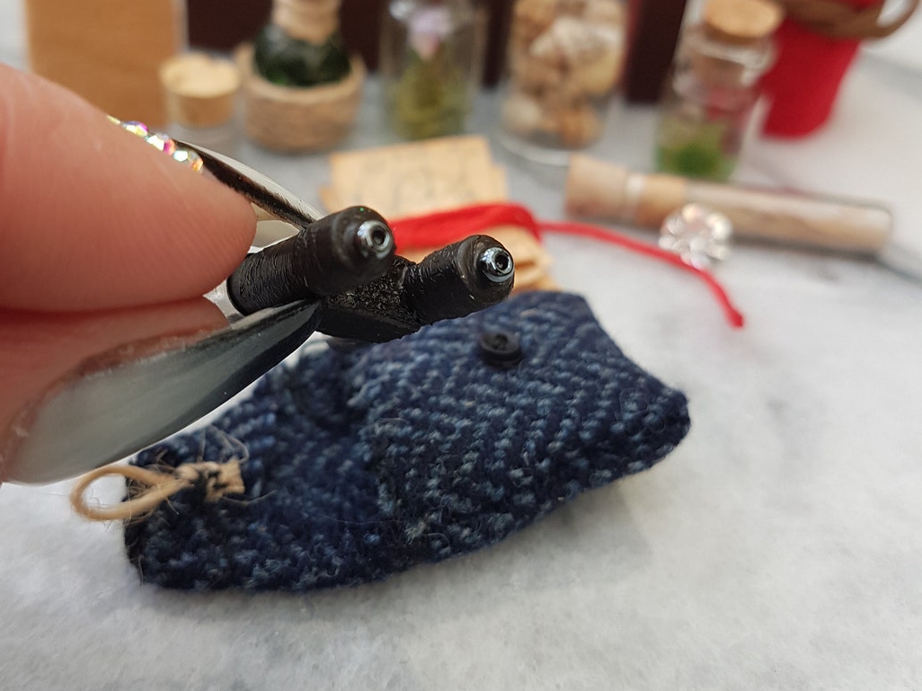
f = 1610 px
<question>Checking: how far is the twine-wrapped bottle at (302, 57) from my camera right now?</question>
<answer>0.178 meters.</answer>
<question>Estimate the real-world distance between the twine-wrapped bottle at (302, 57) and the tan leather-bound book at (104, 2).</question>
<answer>0.023 meters.</answer>
